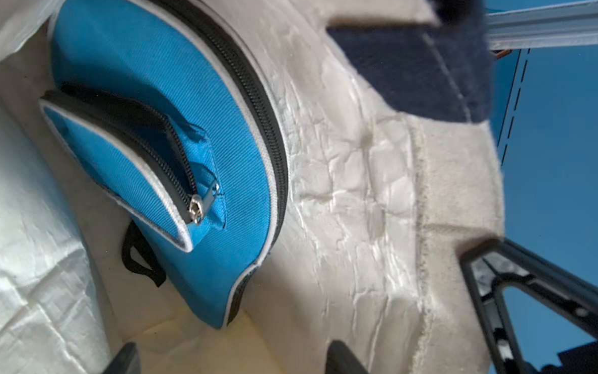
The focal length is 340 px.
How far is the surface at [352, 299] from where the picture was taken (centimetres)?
20.5 centimetres or so.
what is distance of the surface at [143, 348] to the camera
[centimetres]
About 29.1 centimetres.
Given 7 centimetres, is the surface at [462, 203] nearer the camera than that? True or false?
false
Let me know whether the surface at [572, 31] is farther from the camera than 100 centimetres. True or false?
false
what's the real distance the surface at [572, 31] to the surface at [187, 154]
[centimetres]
About 65.3 centimetres apart.
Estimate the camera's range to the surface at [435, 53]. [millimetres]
The depth is 80 millimetres.
